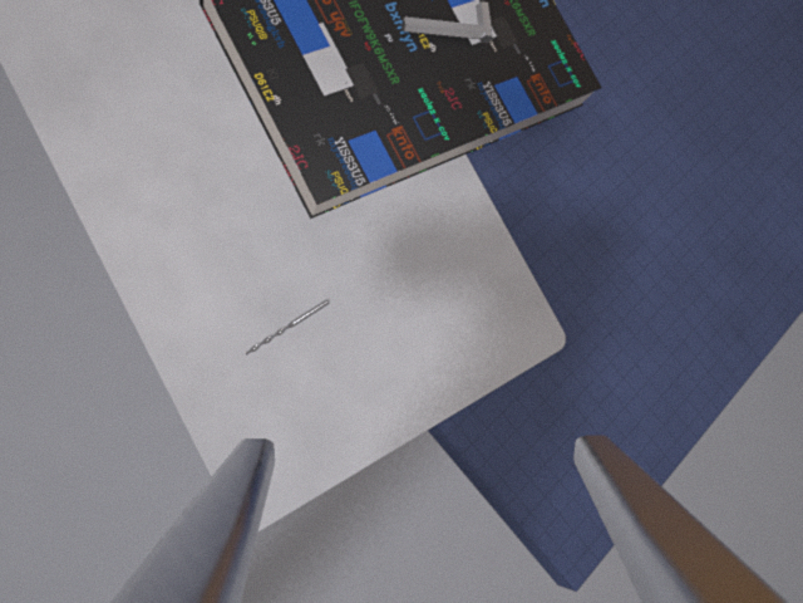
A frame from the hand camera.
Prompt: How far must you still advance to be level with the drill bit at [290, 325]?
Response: 9.8 inches

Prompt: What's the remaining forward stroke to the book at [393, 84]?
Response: 12.8 inches

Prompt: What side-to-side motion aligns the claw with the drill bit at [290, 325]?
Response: 2.5 inches to the left

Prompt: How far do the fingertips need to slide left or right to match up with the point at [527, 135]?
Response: 3.9 inches to the right

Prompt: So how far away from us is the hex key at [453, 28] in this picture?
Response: 17.1 inches

